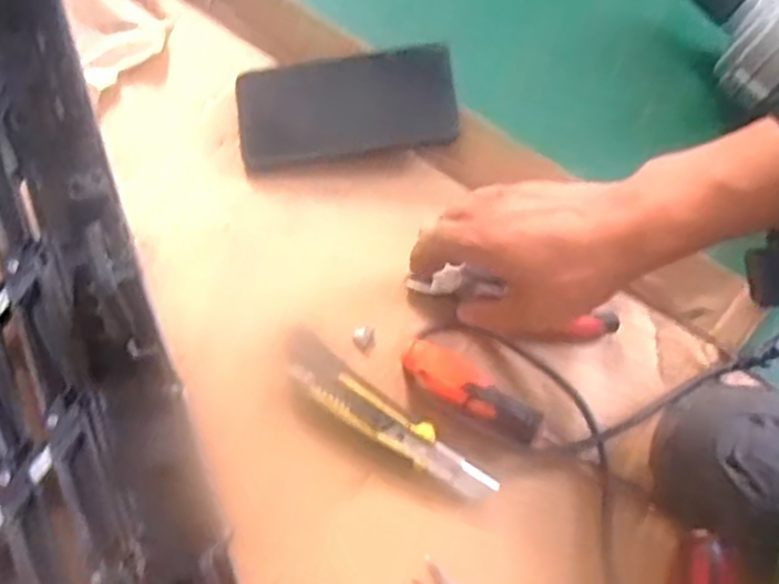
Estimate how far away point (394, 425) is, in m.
0.513
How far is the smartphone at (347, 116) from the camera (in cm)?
57.9
